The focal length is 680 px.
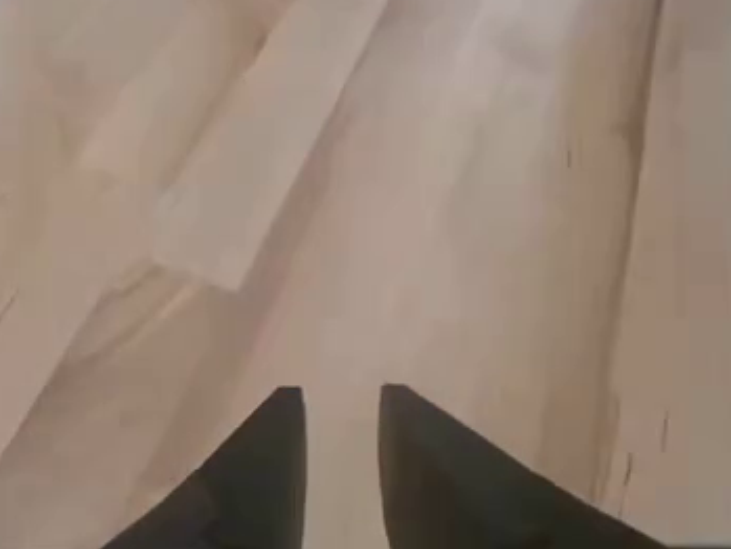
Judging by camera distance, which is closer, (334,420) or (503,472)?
(503,472)

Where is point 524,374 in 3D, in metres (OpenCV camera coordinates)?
(0.057, 0.036, 0.255)

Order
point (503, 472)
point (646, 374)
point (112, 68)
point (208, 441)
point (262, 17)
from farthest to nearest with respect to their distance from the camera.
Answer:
point (262, 17) → point (112, 68) → point (646, 374) → point (208, 441) → point (503, 472)

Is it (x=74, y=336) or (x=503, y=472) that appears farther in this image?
(x=74, y=336)

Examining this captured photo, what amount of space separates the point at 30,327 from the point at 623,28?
1.090ft

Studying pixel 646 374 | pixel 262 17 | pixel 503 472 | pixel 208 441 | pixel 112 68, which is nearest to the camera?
pixel 503 472

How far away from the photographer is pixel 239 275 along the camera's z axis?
0.261 metres

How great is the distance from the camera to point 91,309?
243mm

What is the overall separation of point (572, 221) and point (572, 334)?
2.20 inches

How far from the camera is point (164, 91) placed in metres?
0.311

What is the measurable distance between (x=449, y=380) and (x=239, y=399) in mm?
75

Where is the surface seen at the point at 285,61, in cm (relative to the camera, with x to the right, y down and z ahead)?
(-4.0, -10.3, 33.4)

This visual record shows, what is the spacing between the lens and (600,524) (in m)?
0.067

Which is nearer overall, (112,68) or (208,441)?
(208,441)

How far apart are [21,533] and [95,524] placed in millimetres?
22

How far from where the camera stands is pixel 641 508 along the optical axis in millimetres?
233

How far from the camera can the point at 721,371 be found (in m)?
0.269

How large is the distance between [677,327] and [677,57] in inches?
6.65

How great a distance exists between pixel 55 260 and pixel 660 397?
9.11 inches

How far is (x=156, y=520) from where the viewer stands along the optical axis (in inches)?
2.40

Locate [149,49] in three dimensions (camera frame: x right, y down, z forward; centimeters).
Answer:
(-10.6, -11.0, 32.6)

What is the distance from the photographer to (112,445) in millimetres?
216

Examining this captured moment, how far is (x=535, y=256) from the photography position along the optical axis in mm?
287
